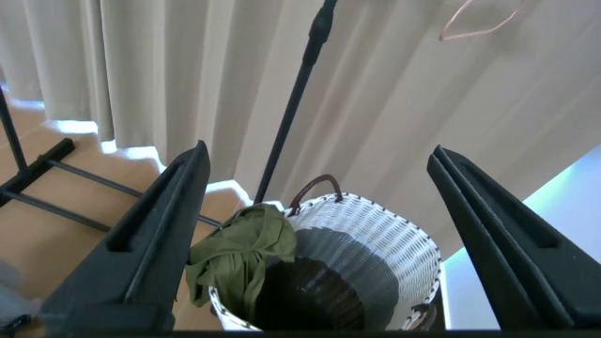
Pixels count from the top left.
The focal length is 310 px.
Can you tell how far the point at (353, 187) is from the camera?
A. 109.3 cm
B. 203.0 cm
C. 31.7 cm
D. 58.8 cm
A
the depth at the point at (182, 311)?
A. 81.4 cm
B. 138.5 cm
A
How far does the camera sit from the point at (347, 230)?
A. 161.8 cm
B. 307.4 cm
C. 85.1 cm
C
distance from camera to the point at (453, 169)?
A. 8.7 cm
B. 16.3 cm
B
